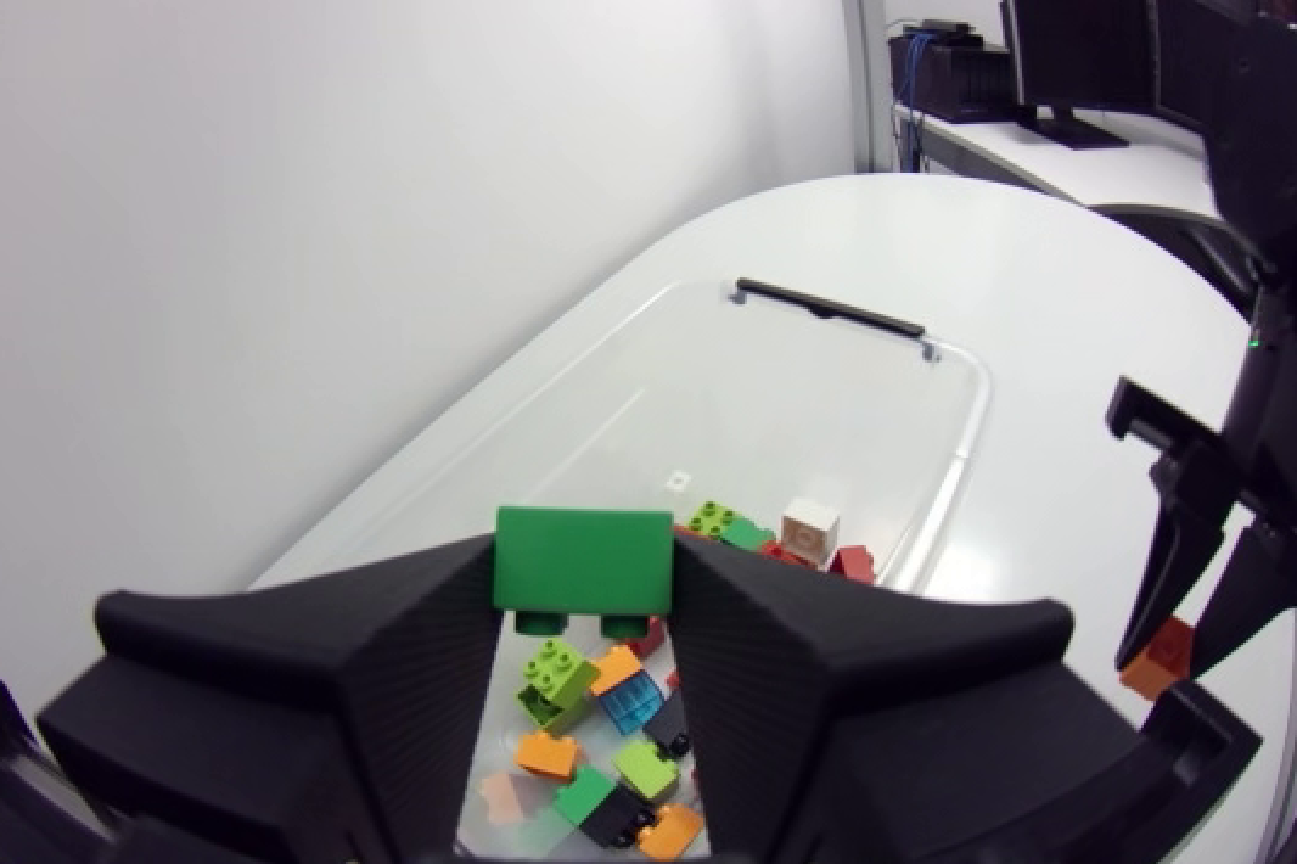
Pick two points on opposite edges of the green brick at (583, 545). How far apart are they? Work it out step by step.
True span ≈ 1.8 cm
Endpoints: (581, 613), (585, 508)
Span in pixels = √((585 - 581)² + (613 - 508)²) = 105 px
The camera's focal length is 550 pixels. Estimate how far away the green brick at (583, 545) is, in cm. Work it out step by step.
Depth = focal length · true span / span in pixels = 550 · 1.8 / 105 = 9.4 cm
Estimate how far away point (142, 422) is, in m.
0.349
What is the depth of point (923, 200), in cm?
71.0
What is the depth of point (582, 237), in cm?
67.7
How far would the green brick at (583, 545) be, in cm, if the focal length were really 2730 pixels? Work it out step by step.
Depth = focal length · true span / span in pixels = 2730 · 1.8 / 105 = 46.8 cm
